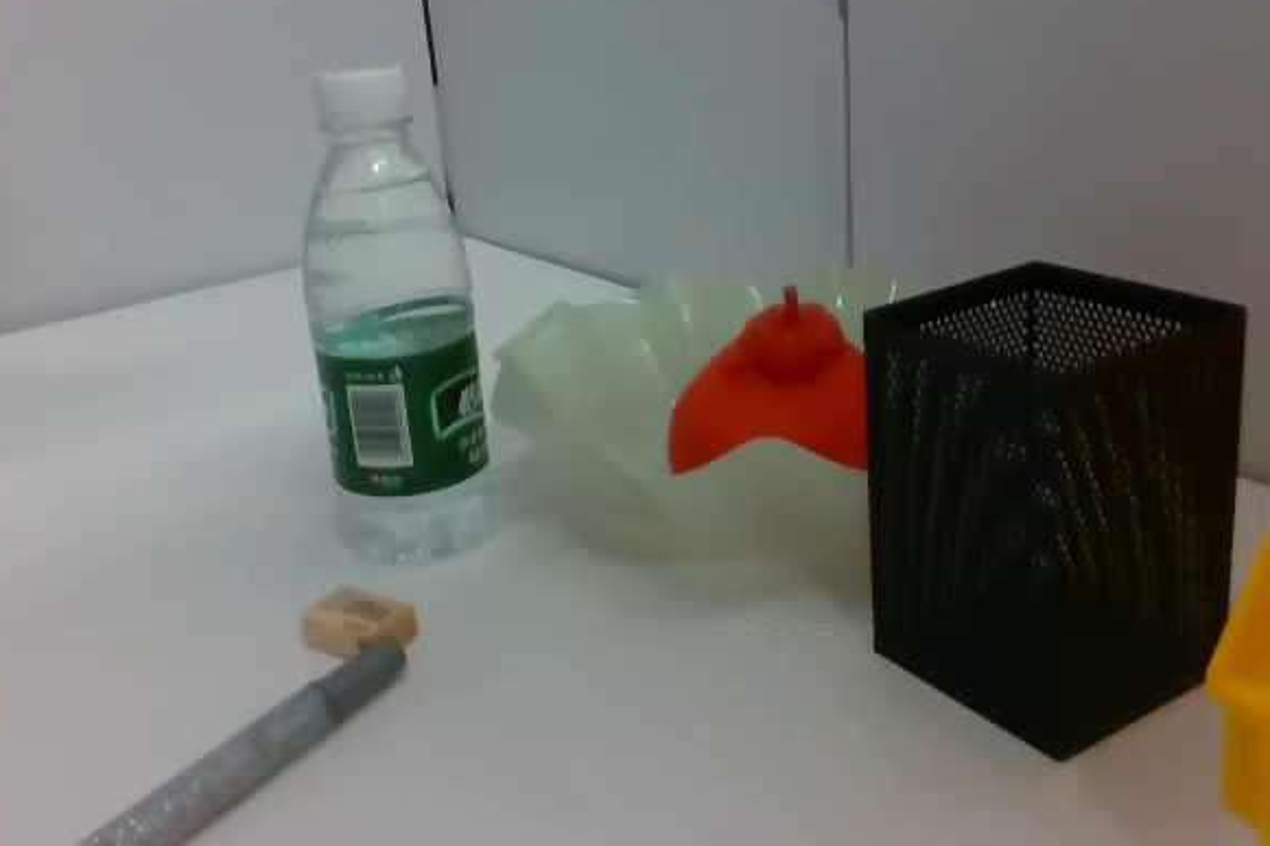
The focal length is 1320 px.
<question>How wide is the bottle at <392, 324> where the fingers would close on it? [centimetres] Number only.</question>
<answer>5.8</answer>
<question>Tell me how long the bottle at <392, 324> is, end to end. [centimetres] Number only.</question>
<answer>17.8</answer>
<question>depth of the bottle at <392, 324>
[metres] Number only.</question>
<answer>0.461</answer>
